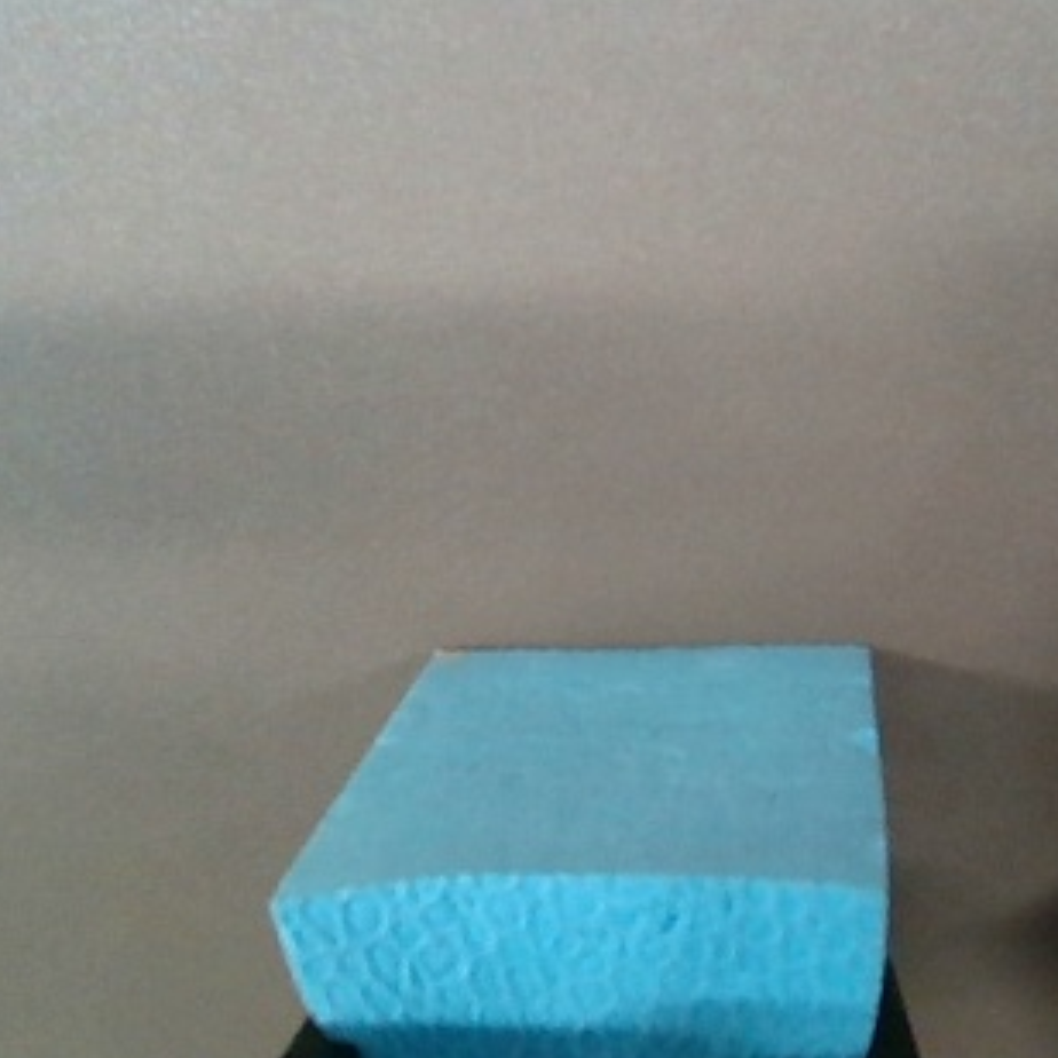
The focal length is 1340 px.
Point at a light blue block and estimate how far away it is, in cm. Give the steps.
Pixel: (589, 905)
Edge pixels: (307, 1004), (874, 1004)
Size in the image = 874 - 307 = 567 px
True size ≈ 5.4 cm
Depth = focal length × true size / size in the image = 1340 × 5.4 / 567 = 12.8 cm
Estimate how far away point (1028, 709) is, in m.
0.176
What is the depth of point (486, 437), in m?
0.171
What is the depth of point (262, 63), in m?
0.158
